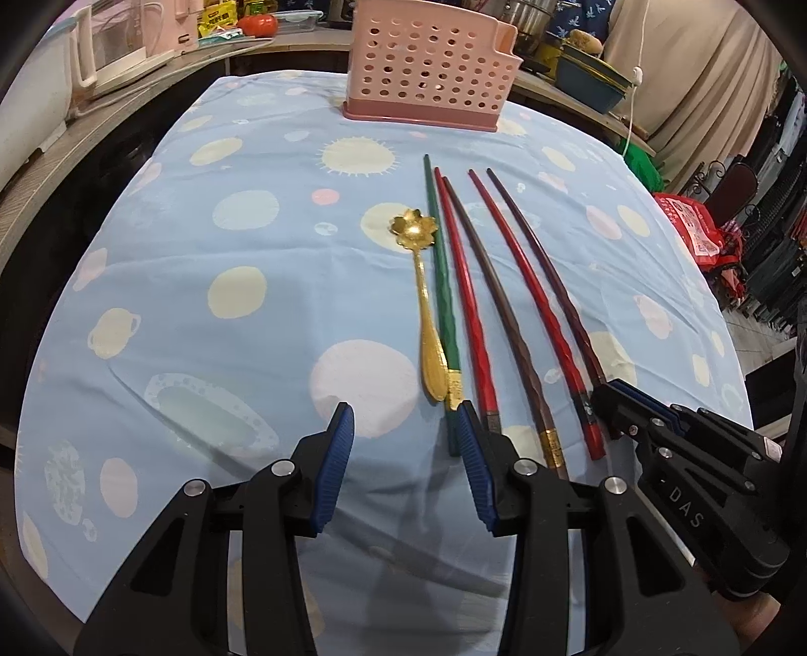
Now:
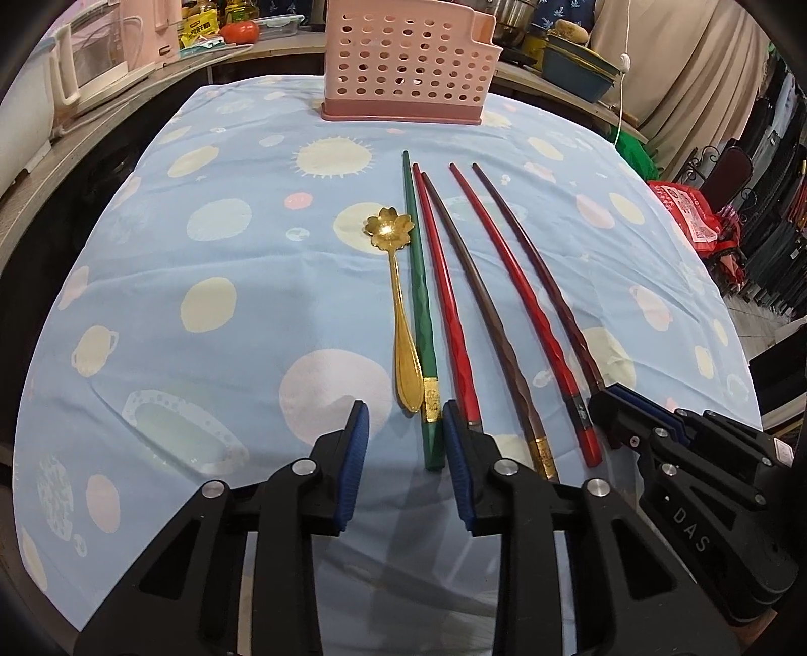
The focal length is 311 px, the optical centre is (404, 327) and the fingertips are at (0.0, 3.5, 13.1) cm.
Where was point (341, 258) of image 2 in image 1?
[369, 254]
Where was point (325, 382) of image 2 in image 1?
[354, 371]
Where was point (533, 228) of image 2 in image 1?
[547, 237]
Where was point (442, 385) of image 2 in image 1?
[464, 377]
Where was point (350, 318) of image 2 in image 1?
[378, 311]
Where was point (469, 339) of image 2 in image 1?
[488, 337]
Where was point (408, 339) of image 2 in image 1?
[433, 334]
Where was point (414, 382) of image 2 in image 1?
[439, 374]
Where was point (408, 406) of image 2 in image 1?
[433, 395]
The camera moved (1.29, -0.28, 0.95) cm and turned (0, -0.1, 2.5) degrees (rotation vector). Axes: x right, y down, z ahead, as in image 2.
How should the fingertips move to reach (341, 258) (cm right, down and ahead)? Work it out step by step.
Same point in image 1: (369, 254)
Lens distortion: too large to triangulate
Depth by eye ≈ 16.8 cm
Right of the camera ≈ -3.5 cm
Down from the camera ≈ -3.9 cm
Offset = (right, down, depth) − fingertips = (-3.5, -3.9, 16.8) − (0.0, 3.5, 13.1) = (-3.5, -7.4, 3.7) cm
Is that point where the fingertips would close? no
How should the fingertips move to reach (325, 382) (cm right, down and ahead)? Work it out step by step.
Same point in image 1: (354, 371)
Lens distortion: small
With the camera's turn undone = (354, 371) rotated by (0, 0.1, -2.5) degrees = (357, 373)
Shift in x = 357 − 325 = 32 px
Pixels from centre = 357 − 404 = -47 px
Depth = (focal length × move right − pixels from centre × move ahead) / shift = (311 × 1.29 − (-47) × 0.95) / 32 = (401.19 − (-44.65)) / 32 = 445.84 / 32 = 13.9 cm
Right of the camera ≈ -3.7 cm
Down from the camera ≈ 2.5 cm
Offset = (right, down, depth) − fingertips = (-3.7, 2.5, 13.9) − (0.0, 3.5, 13.1) = (-3.7, -1.0, 0.8) cm
Is that point where the fingertips would close? maybe
